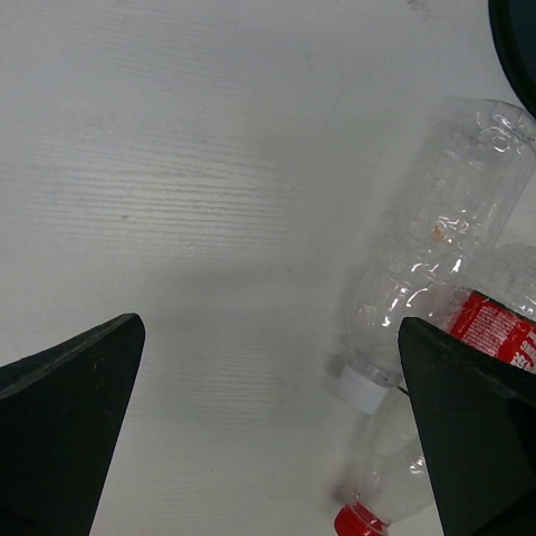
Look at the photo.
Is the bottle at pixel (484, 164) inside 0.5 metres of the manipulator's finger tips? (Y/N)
Y.

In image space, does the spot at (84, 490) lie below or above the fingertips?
Below.

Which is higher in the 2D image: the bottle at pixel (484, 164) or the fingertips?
The bottle at pixel (484, 164).

